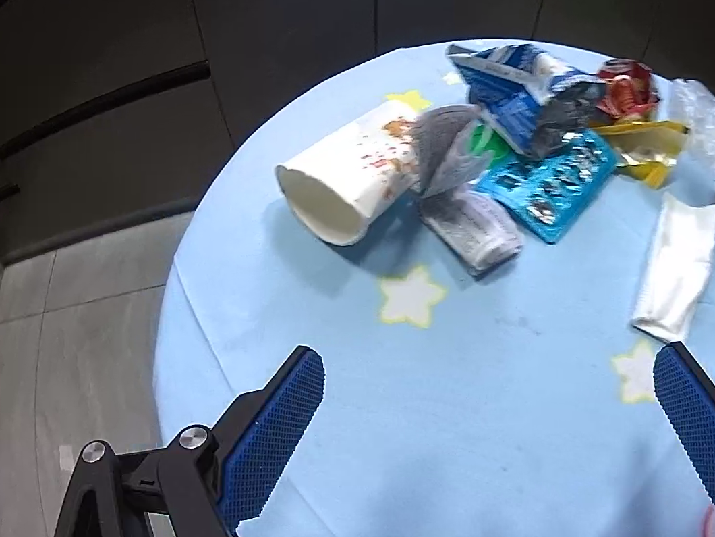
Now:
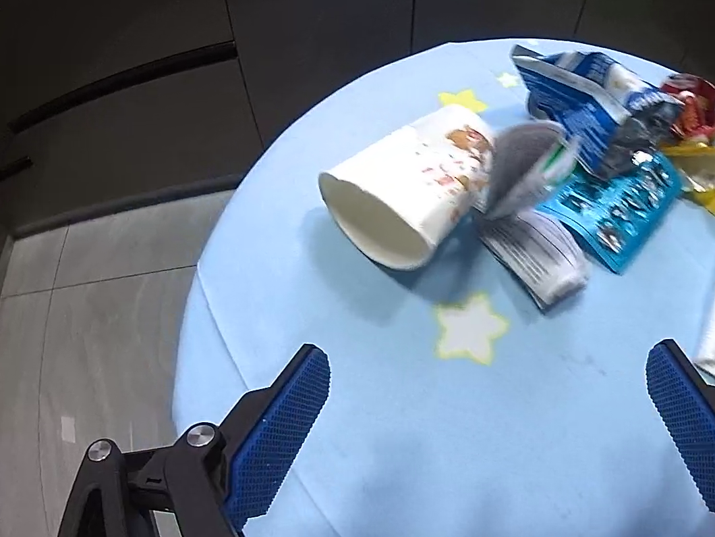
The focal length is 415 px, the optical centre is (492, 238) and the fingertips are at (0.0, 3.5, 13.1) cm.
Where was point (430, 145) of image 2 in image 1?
[369, 136]
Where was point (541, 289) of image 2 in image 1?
[472, 256]
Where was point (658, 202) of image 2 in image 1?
[591, 176]
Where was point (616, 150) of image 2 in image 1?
[547, 132]
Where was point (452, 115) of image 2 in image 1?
[391, 110]
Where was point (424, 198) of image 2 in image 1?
[360, 179]
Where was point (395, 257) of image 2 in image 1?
[340, 235]
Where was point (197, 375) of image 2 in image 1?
[174, 359]
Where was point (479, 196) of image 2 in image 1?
[415, 179]
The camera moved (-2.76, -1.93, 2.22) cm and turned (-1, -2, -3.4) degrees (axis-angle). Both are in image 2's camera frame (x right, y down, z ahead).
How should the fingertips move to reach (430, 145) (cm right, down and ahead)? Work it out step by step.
In image 1: (369, 136)
Lens distortion: too large to triangulate
Depth by eye ≈ 20.6 cm
Right of the camera = (x - centre x) × depth / focal length = (430 - 492) × 20.6 / 415 = -3.1 cm
Down from the camera = (y - centre y) × depth / focal length = (145 - 238) × 20.6 / 415 = -4.6 cm
From the fingertips = (right, down, depth) - fingertips = (-3.1, -4.6, 20.6) - (0.0, 3.5, 13.1) = (-3.1, -8.1, 7.5) cm
If I closed now, would that point be between the fingertips? no
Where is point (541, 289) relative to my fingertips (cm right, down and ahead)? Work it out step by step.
In image 1: (472, 256)
Lens distortion: small
With the camera's turn undone = (472, 256) rotated by (1, 2, 3.4) degrees = (486, 248)
Parallax in x = 486 - 541 = -55 px
Pixels from centre = 486 - 492 = -6 px
Depth = (focal length × move right - pixels from centre × move ahead) / parallax = (415 × (-2.76) - (-6) × 2.22) / (-55) = (-1145.4 - (-13.32)) / (-55) = -1132.08 / (-55) = 20.6 cm
Right of the camera = (x - centre x) × depth / focal length = (541 - 492) × 20.6 / 415 = 2.4 cm
Down from the camera = (y - centre y) × depth / focal length = (289 - 238) × 20.6 / 415 = 2.5 cm
From the fingertips = (right, down, depth) - fingertips = (2.4, 2.5, 20.6) - (0.0, 3.5, 13.1) = (2.4, -1.0, 7.5) cm
If I closed now, would that point be between the fingertips? no
